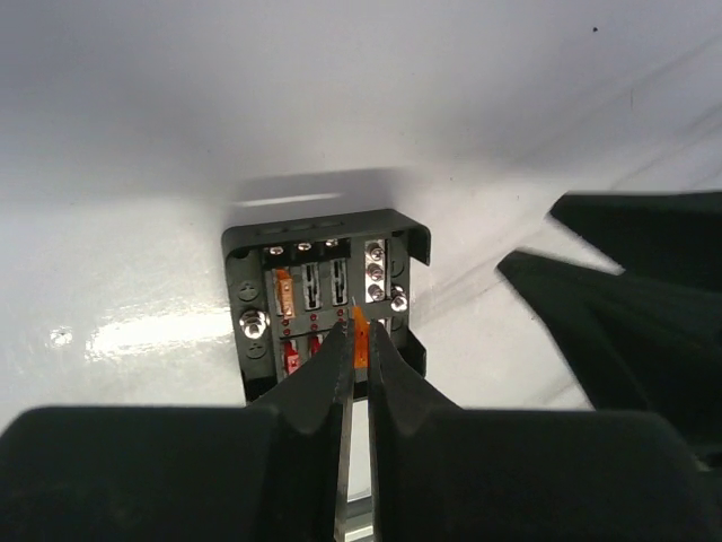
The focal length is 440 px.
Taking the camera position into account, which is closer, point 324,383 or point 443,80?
point 324,383

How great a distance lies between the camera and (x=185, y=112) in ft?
0.579

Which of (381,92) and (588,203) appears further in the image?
(381,92)

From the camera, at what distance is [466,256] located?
9.70 inches

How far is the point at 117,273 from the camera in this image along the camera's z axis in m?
0.190

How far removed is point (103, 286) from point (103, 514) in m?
0.187

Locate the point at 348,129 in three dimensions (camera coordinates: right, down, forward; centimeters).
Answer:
(-0.6, -6.5, 19.9)

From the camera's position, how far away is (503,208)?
0.797ft

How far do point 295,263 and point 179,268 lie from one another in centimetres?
5.3

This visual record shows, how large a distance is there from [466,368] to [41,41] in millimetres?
261

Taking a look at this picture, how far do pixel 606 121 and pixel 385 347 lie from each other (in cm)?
21.0

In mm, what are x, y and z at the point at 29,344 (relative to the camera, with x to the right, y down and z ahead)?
(-144, 31, 189)

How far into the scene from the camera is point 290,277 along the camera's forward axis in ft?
0.631

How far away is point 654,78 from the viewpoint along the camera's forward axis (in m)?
0.245

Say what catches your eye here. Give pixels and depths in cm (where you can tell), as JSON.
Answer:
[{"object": "small orange fuse", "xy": [360, 342]}, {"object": "fuse box", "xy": [327, 303], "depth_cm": 20.6}]

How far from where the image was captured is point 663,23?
9.22 inches

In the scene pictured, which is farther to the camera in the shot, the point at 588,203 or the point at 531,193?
the point at 531,193

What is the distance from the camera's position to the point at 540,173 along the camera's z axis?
243 millimetres
